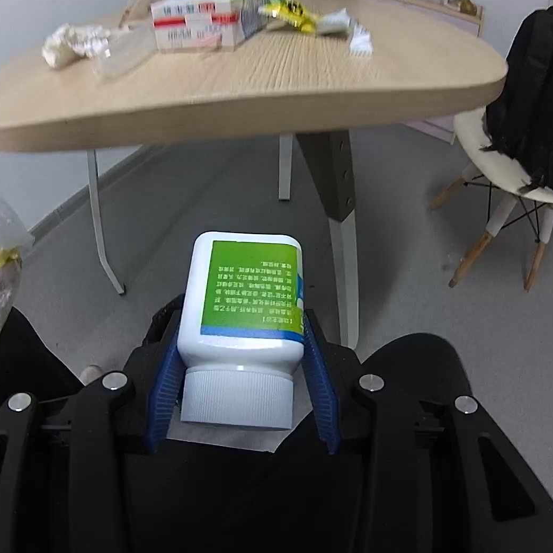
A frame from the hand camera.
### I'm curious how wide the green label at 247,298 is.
~0.030 m

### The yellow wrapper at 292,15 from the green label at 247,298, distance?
~0.254 m

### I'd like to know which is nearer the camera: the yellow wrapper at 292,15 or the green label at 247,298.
the green label

